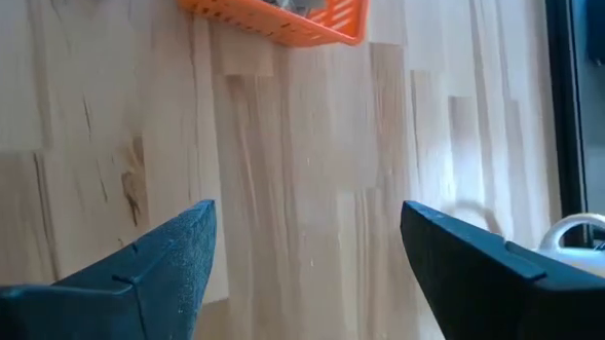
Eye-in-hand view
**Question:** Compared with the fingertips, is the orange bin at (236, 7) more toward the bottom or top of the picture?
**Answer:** top

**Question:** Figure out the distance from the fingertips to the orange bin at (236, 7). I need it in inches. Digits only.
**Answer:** 4.9

